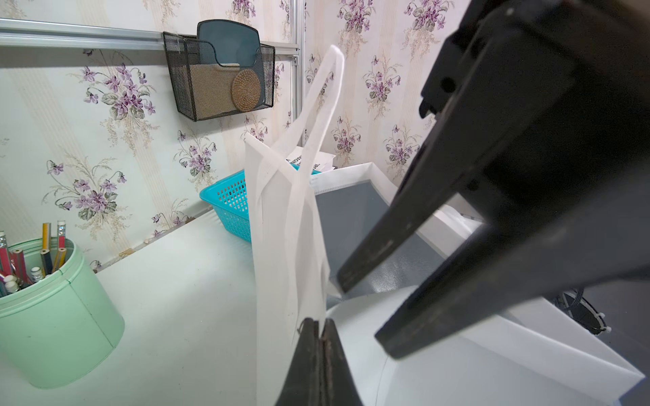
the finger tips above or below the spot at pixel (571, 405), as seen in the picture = above
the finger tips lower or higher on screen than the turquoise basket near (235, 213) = lower
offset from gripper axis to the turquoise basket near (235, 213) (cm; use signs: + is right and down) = -17, 14
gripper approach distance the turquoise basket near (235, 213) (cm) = 34
